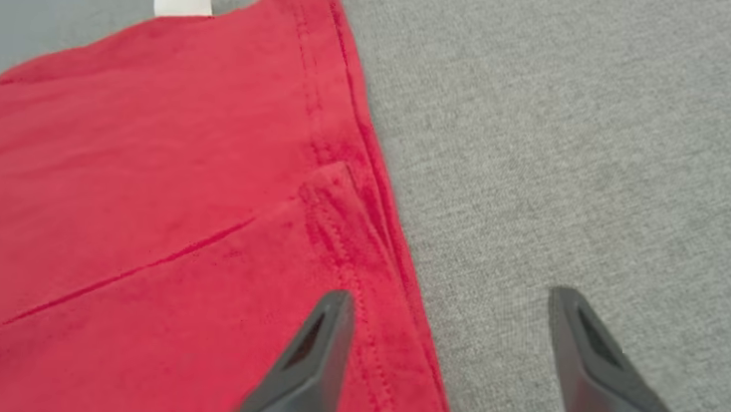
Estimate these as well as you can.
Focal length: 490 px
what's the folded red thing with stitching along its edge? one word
cloth
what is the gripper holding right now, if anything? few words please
nothing, it's open
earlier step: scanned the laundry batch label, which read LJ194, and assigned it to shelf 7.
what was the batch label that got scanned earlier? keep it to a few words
batch label LJ194
If you measured straight from pixel (582, 337) to the hem located at (353, 206) with a ruler, what would you get? (in centimetres) A rough figure will do. Spell it out.
nine centimetres
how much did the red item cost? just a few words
can't tell from the photo
